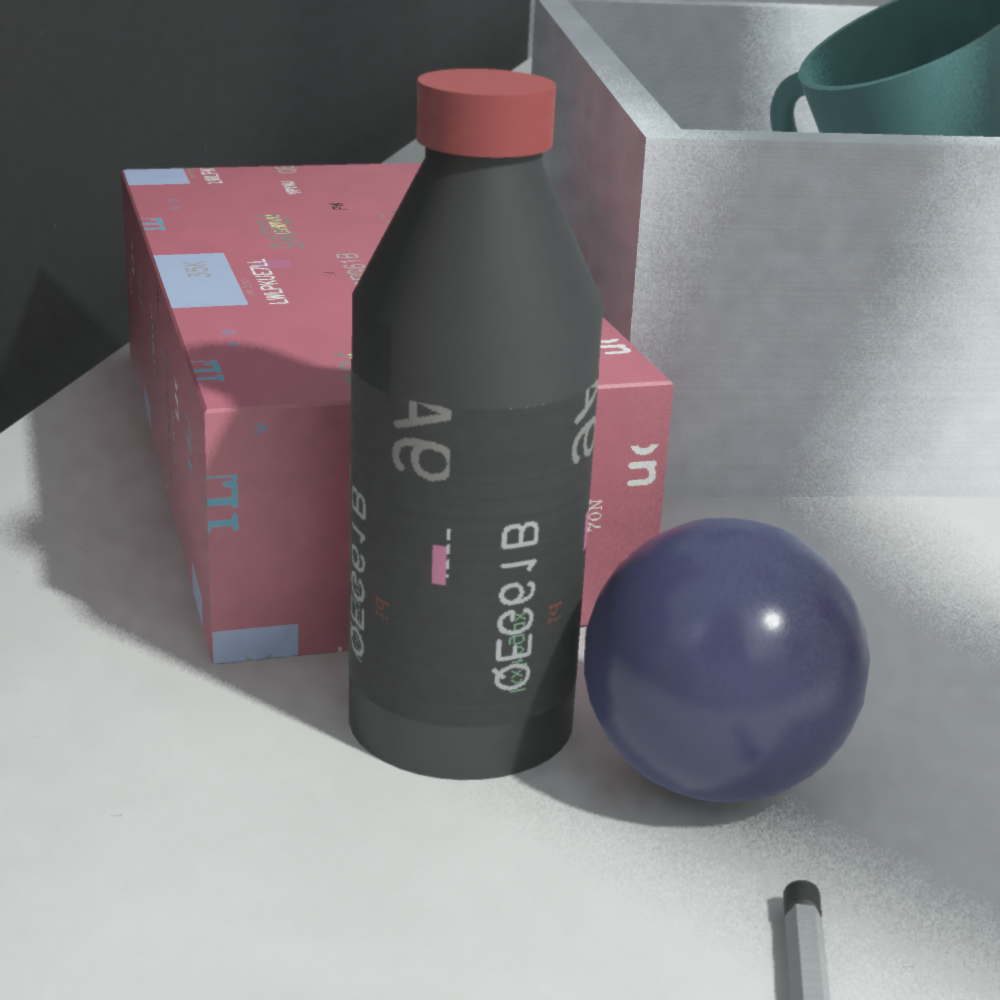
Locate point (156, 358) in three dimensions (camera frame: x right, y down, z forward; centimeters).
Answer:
(-11.2, -4.6, 54.6)

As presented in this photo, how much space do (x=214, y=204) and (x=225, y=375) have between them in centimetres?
17.4

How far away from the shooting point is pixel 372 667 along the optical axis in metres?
0.403

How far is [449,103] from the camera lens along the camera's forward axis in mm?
354

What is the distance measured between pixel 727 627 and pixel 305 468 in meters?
0.125

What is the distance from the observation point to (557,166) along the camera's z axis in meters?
0.707

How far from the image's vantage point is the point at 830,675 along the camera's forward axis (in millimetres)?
370

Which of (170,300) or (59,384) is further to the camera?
(59,384)

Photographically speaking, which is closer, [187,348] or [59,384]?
[187,348]

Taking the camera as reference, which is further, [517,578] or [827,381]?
[827,381]

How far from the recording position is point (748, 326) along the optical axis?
0.540 metres

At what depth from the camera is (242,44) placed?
34.66 inches

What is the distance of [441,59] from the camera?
125.8 centimetres

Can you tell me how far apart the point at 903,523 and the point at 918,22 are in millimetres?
228

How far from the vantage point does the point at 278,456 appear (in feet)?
1.406

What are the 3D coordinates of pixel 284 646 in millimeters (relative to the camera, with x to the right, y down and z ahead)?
(-58, 39, 452)

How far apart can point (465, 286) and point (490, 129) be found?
3.3 centimetres
